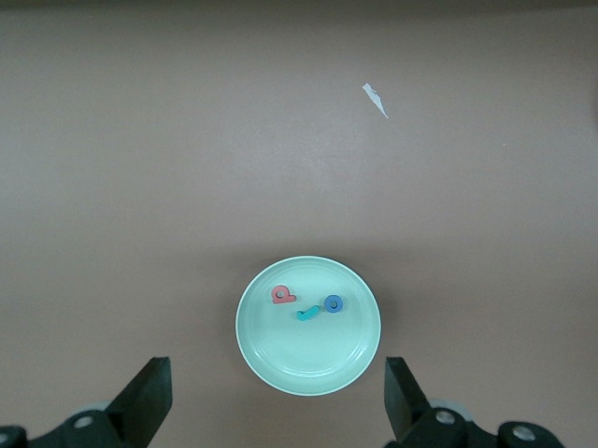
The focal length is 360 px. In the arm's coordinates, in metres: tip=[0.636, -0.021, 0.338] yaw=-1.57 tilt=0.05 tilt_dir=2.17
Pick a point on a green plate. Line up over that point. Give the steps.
Green plate: at (316, 355)
Where the gripper would land: (306, 242)
Gap right in the image ≈ 0.012 m
Gap up in the image ≈ -0.162 m
Image right, in the arm's axes = (cos(yaw), sin(yaw)) = (cos(-1.57), sin(-1.57)) = (0.001, -1.000)
Image up, in the arm's axes = (-sin(yaw), cos(yaw)) = (1.000, 0.001)
Move = gap right × image right + gap up × image up = 0.012 × (0.001, -1.000) + (-0.162) × (1.000, 0.001) = (-0.162, -0.012) m
Target = tip + move = (0.636, -0.021) + (-0.162, -0.012) = (0.474, -0.033) m
Distance to move = √((-0.162)² + (-0.012)²) = 0.162 m
Lined up already (within 0.02 m)? 0.162 ≥ 0.02, so no
